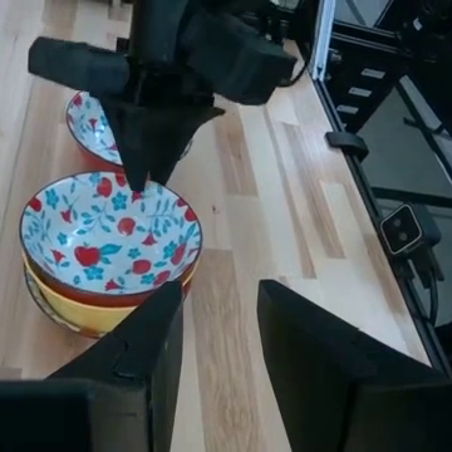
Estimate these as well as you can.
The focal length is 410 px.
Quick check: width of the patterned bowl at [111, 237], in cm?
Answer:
Close to 12cm.
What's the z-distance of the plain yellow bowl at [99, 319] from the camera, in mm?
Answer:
It's about 245mm away.
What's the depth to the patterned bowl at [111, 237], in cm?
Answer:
I'd say 32cm.
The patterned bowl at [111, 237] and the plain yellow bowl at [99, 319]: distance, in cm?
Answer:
Close to 9cm.
